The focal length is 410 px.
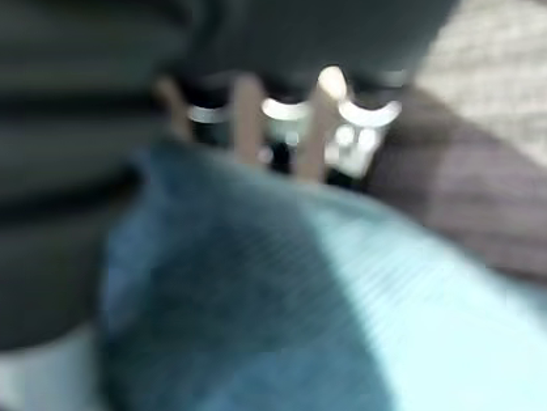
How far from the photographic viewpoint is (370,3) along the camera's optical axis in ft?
0.256

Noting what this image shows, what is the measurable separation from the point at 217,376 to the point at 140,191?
0.039 metres

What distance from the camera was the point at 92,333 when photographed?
6.5 centimetres

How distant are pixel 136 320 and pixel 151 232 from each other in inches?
0.81

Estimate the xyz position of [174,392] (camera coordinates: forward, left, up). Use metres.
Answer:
(0.075, 0.019, -0.036)

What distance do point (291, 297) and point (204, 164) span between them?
0.130ft

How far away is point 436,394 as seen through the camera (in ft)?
0.269

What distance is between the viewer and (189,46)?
2.50 inches

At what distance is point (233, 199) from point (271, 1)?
0.042 m

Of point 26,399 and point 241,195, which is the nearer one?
point 26,399

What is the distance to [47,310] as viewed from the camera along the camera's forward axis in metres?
0.058

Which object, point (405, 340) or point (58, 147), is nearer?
point (58, 147)

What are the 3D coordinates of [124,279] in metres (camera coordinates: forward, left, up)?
(0.090, 0.033, -0.016)

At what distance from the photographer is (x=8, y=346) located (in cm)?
5.8

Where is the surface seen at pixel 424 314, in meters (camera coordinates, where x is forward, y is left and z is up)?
(0.088, -0.032, -0.024)

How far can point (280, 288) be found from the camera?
8.7cm

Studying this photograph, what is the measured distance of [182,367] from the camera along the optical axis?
7.8 cm

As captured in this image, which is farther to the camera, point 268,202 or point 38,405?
point 268,202

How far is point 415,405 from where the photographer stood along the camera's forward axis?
0.263ft

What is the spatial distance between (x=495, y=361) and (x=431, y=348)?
0.60 inches
